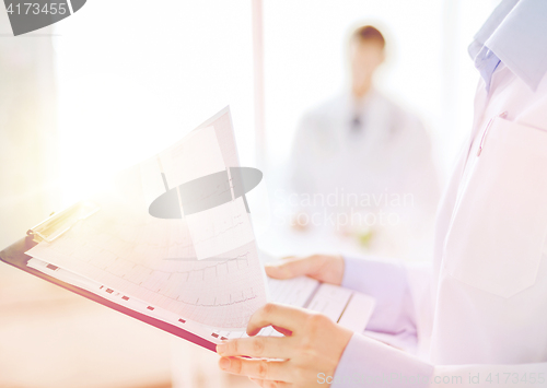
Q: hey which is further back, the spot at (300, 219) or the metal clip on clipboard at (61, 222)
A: spot at (300, 219)
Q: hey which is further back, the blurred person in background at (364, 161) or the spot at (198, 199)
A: blurred person in background at (364, 161)
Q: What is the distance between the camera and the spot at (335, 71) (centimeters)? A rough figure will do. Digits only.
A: 135
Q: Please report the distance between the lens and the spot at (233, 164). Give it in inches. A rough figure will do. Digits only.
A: 17
